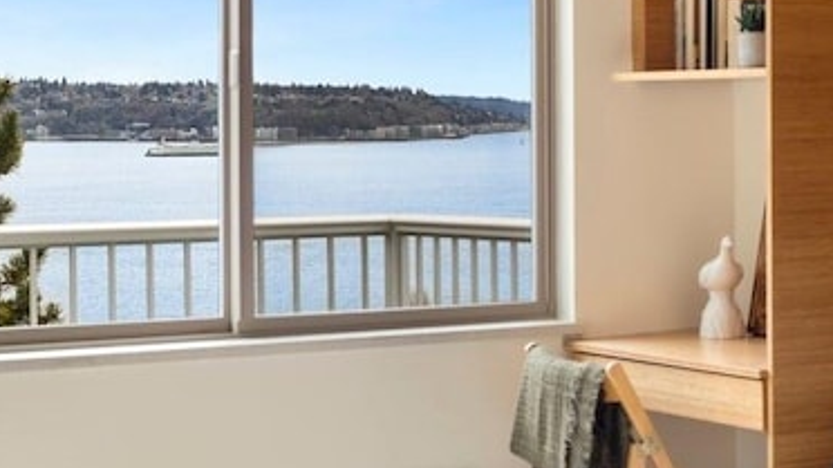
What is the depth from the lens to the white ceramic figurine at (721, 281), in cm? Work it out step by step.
Edge pixels: (722, 237), (725, 340)
Physical size across the line of sight ≈ 27.2 cm
Size in pixels = √((725 − 722)² + (340 − 237)²) = 103 px
Focal length ≈ 1860 px
Distance from the camera = focal length × physical size ÷ size in pixels = 1860 × 27.2 ÷ 103 = 491.2 cm
